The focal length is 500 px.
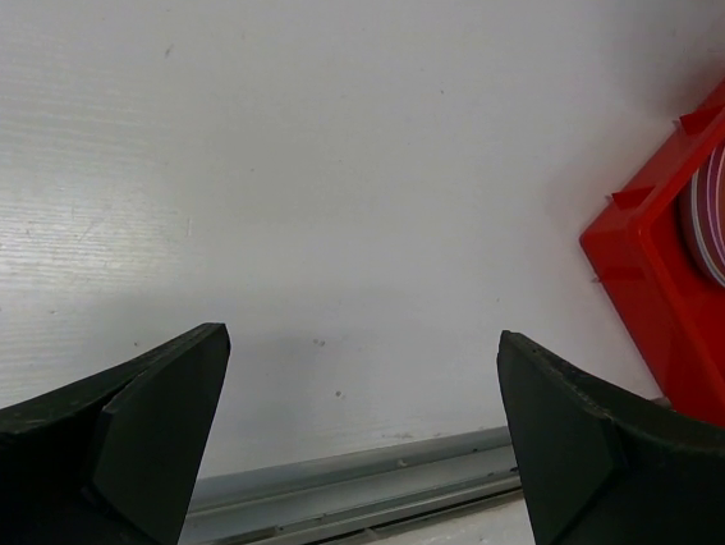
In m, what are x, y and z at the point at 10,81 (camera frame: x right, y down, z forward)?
(-0.193, -0.105, 0.282)

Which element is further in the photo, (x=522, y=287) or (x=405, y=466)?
(x=522, y=287)

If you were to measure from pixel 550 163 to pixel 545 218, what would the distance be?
51 millimetres

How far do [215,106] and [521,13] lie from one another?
0.952 feet

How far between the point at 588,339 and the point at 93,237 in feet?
1.384

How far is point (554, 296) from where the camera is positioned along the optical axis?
0.454 m

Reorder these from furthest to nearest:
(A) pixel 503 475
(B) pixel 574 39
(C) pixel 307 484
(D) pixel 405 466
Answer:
(B) pixel 574 39 > (A) pixel 503 475 > (D) pixel 405 466 > (C) pixel 307 484

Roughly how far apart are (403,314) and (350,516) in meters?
0.156

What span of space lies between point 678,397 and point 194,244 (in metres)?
0.481

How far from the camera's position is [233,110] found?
0.333 metres

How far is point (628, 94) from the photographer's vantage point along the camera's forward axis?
0.504 meters

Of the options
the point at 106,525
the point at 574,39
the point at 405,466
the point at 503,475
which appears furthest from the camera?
the point at 574,39

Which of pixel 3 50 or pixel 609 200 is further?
pixel 609 200

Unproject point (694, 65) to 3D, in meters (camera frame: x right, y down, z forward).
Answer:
(0.375, -0.233, 0.553)

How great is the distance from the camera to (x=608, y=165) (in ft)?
1.603

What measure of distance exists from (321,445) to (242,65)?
0.266m

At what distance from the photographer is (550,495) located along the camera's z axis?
0.329ft

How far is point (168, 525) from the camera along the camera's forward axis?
4.42 inches

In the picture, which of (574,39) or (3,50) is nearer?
(3,50)

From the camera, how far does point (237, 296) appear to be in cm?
33.2

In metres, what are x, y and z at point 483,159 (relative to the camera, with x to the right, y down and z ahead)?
(0.103, -0.095, 0.422)

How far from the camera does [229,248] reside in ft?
1.085

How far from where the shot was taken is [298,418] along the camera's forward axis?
349 mm
